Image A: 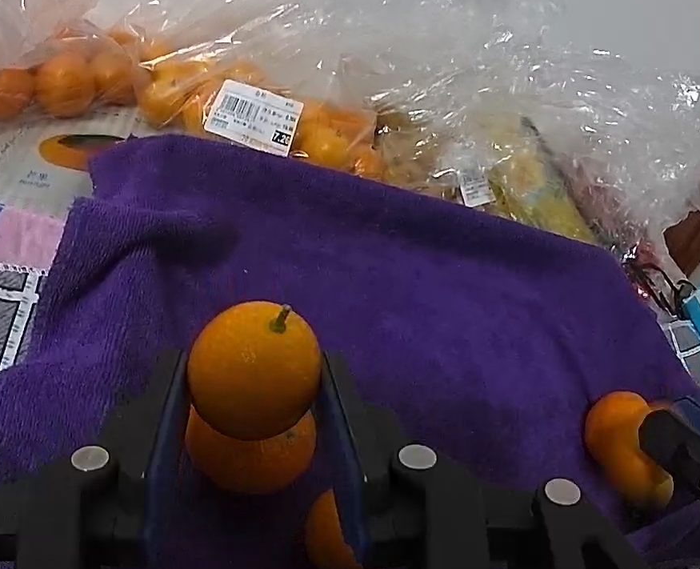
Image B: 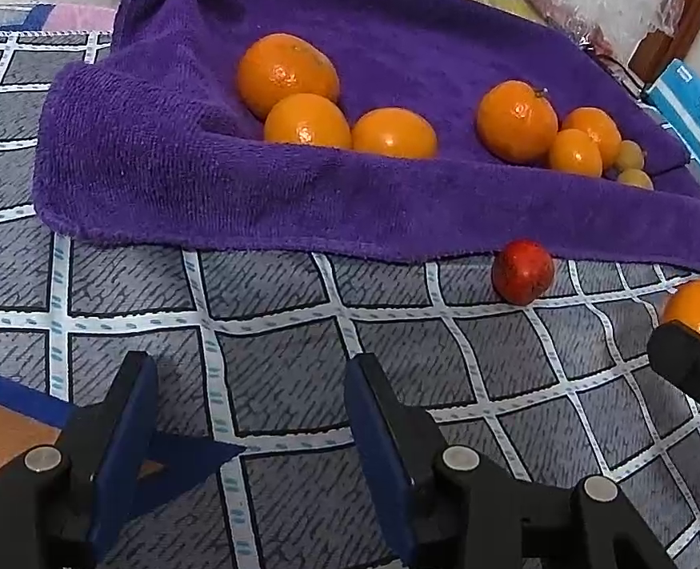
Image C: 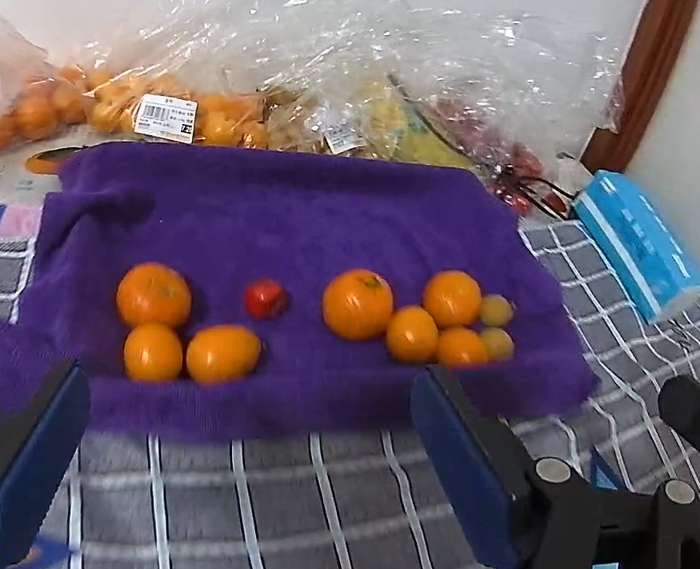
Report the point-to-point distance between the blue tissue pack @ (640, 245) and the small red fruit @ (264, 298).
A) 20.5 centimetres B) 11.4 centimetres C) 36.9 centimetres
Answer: C
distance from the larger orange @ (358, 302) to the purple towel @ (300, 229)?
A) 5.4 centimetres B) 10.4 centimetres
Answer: B
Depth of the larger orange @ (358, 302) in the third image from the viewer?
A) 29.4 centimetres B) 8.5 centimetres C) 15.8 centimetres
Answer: A
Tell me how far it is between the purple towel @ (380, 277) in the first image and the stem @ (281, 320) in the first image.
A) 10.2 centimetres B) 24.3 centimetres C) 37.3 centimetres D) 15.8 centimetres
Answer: D
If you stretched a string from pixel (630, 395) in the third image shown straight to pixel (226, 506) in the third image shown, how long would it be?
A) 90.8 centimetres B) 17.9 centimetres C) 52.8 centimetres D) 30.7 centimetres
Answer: D
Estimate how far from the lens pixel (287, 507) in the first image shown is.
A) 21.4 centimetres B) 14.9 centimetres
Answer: B
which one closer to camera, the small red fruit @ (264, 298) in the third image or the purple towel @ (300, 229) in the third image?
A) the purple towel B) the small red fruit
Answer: B
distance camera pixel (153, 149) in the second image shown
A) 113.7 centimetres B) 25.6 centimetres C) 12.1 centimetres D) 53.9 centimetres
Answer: C
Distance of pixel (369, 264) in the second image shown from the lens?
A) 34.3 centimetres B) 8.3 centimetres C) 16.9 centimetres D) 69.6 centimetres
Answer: C
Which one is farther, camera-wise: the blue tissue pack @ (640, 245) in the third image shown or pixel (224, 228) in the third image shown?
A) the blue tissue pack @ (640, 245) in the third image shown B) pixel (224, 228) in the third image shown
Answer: A
